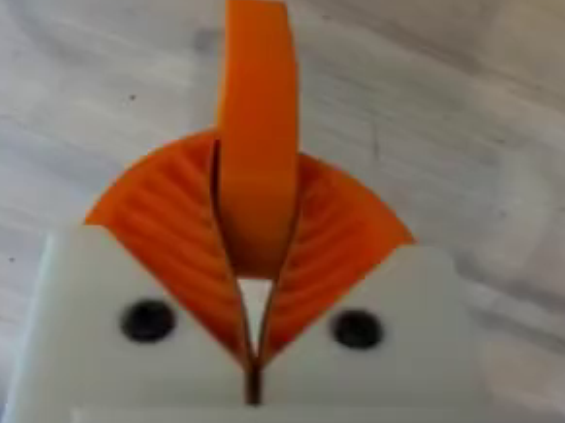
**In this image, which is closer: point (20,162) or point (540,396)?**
point (20,162)

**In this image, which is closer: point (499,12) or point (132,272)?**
point (132,272)

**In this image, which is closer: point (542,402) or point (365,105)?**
point (365,105)

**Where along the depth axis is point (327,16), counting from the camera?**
26.8 cm

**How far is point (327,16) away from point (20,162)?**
14.2 cm

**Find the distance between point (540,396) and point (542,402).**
0.5 cm

